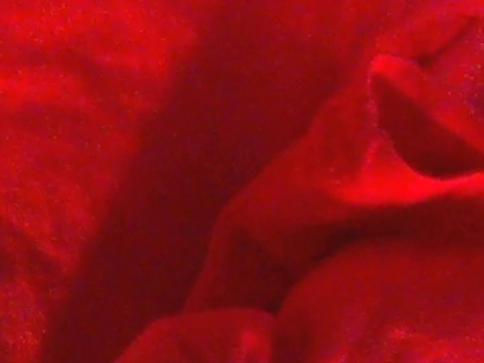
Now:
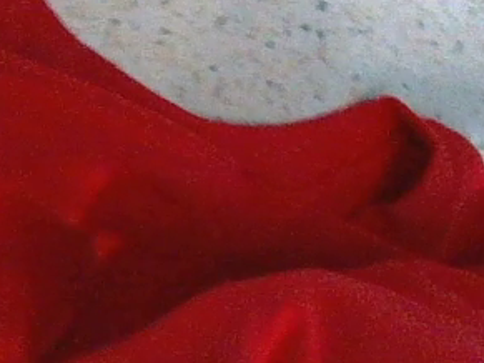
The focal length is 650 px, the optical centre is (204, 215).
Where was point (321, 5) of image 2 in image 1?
out of view
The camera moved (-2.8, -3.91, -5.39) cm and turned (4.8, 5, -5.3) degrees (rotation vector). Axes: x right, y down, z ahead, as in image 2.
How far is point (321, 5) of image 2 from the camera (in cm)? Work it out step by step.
Same point in image 1: out of view, so can't triangulate
Depth ≈ 20.3 cm
